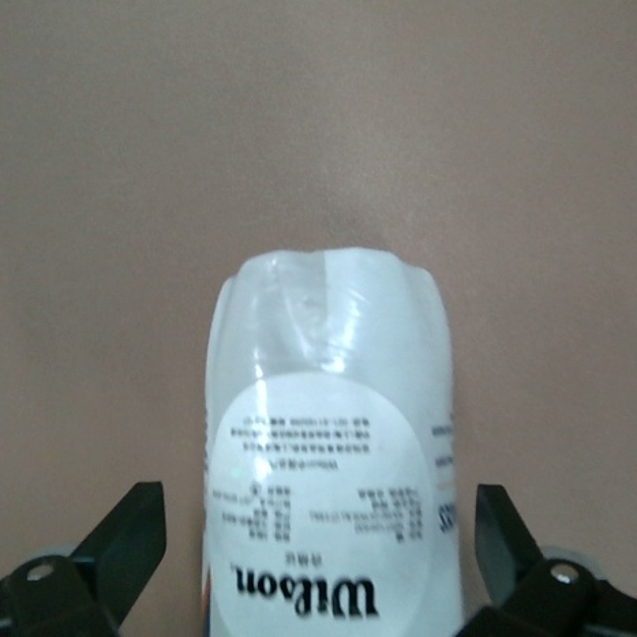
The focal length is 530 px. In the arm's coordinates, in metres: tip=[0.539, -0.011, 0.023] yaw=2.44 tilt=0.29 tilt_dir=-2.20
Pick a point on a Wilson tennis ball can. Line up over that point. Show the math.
Wilson tennis ball can: at (329, 448)
Going straight down, the gripper lands at: (320, 515)
Gap right in the image ≈ 0.006 m
Gap up in the image ≈ 0.022 m
Image right, in the arm's axes = (cos(yaw), sin(yaw)) = (cos(2.44), sin(2.44)) = (-0.764, 0.645)
Image up, in the arm's axes = (-sin(yaw), cos(yaw)) = (-0.645, -0.764)
Move = gap right × image right + gap up × image up = 0.006 × (-0.764, 0.645) + 0.022 × (-0.645, -0.764) = (-0.019, -0.013) m
New position = tip + move = (0.539, -0.011) + (-0.019, -0.013) = (0.520, -0.024) m
Distance to move = √((-0.019)² + (-0.013)²) = 0.023 m
Lined up already (within 0.02 m)? 0.023 ≥ 0.02, so no
